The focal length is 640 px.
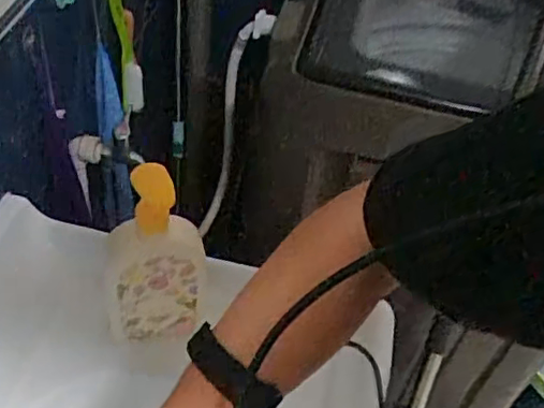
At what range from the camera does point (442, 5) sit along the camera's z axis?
45.68 inches

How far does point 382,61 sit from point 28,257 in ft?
2.37

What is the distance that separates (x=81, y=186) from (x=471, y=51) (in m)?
0.72

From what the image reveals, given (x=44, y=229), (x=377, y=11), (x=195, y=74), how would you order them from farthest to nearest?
(x=195, y=74) > (x=377, y=11) > (x=44, y=229)

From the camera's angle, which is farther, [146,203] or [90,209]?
[90,209]

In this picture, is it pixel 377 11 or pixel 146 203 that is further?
pixel 377 11

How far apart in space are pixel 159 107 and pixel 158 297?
692 millimetres

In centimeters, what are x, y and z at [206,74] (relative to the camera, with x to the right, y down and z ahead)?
(-14.0, -25.9, 130.8)

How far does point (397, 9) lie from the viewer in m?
1.13

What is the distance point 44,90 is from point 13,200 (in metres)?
0.15

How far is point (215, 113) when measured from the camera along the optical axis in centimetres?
137.9

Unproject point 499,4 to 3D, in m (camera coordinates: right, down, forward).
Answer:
(0.351, -0.321, 1.175)

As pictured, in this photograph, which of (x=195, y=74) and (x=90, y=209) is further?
(x=195, y=74)

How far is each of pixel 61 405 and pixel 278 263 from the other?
1.255 feet

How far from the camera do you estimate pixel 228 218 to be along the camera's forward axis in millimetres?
1171

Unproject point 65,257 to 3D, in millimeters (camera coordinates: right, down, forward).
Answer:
(-252, 65, 747)

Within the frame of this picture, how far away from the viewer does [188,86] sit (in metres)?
1.28

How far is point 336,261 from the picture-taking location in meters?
0.40

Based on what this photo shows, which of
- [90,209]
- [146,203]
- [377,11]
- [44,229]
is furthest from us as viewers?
[377,11]

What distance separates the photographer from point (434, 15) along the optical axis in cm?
116.8

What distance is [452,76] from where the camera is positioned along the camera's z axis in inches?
49.11

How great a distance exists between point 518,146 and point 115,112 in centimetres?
65.7

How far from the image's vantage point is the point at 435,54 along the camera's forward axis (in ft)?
3.97
